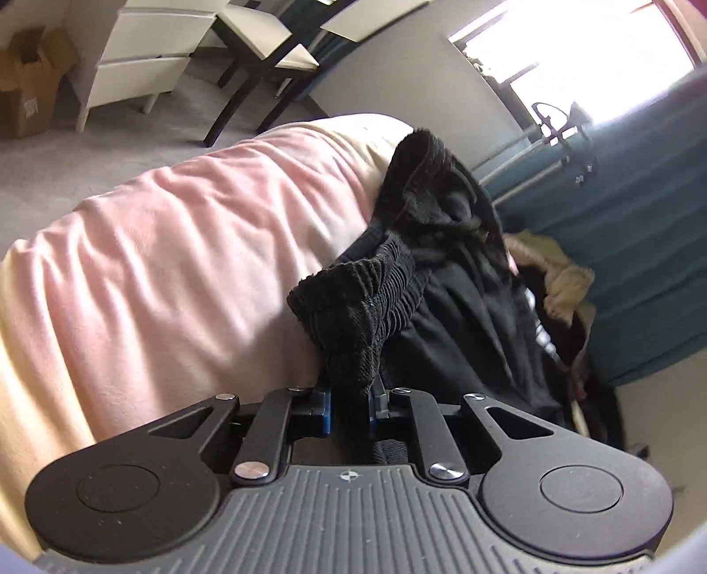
> What's the straight distance from the point at column 287, row 50 over to the point at column 590, row 69, in centimetres? Digits only.
144.9
> What is the distance between the camera and the point at column 572, row 62, in centimetres? Digits only.
103.5
> Going by depth from the camera, is the point at column 287, row 50 the nearer one relative to the point at column 590, row 69?
yes
> Tell me if the point at column 514, row 40 is beyond 200cm from the camera.
no
> Next: depth of the point at column 427, row 104 minus depth of the point at column 535, row 105. Answer in centimetres. Digits only.
33.6
> How far away from the viewer does the point at column 608, row 165 sit, in centimetres? Digits only.
111.4
